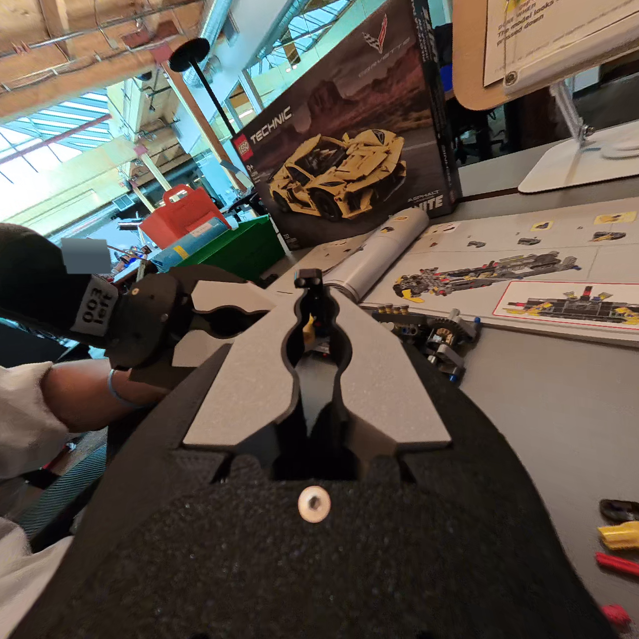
What depth would a depth sensor at the camera report for the point at x=585, y=61? In cm, please. Roughly is fine. Use a full sentence. Relative to the camera, the point at x=585, y=61 sits at a depth of 25 centimeters.
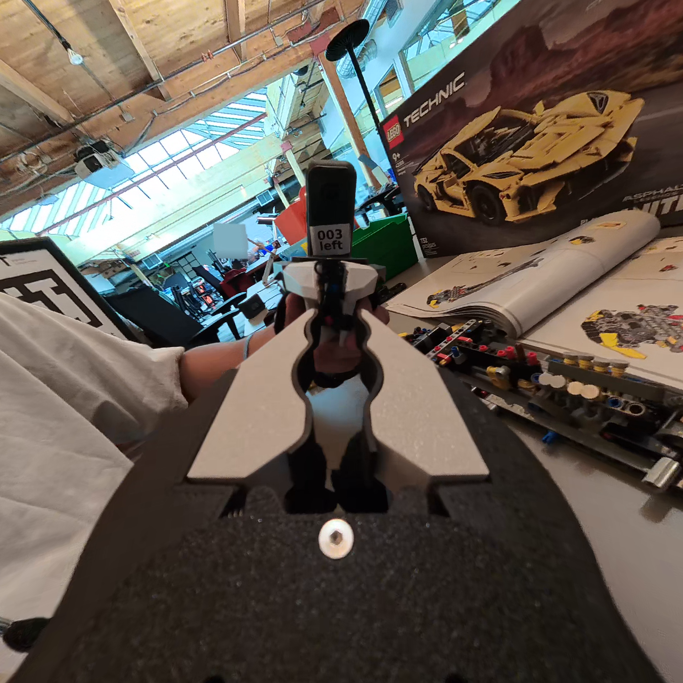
What depth would a depth sensor at the camera report for the point at x=435, y=1? In cm, please. Roughly is fine. Use a full sentence. Relative to the camera, the point at x=435, y=1 sits at a depth of 372 centimeters.
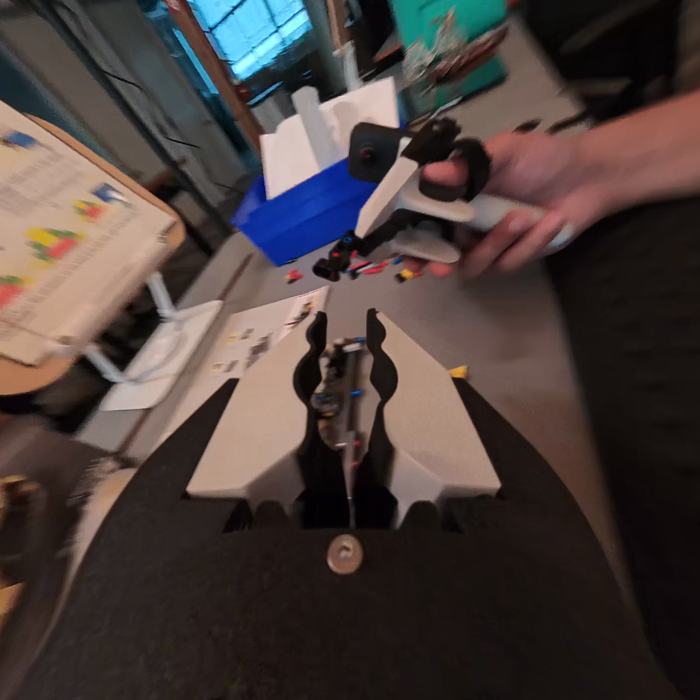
What depth would a depth sensor at the camera report for the point at x=75, y=258? In cm, please. Roughly is fine. Use a full sentence. Relative to the camera, the point at x=75, y=258 sits at a depth of 37 centimeters.
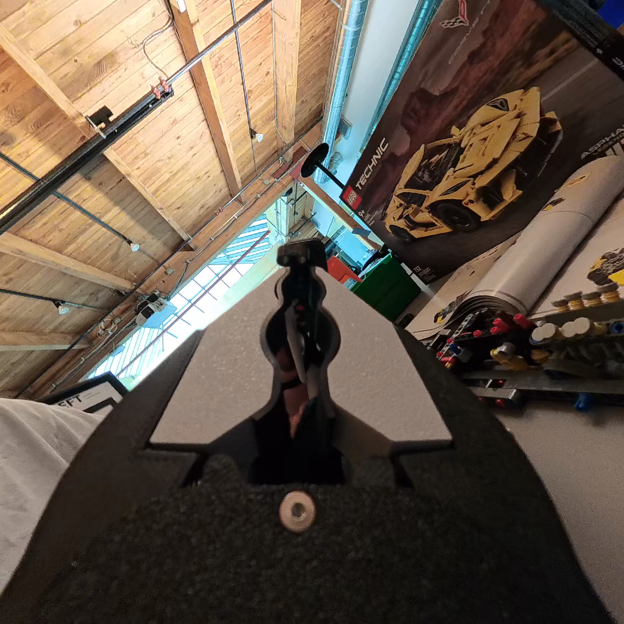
What depth would a depth sensor at the camera report for the point at x=111, y=116? In cm, please. Roughly is fine. Use a full sentence. Relative to the camera, the point at x=111, y=116 sits at a depth of 270 centimeters.
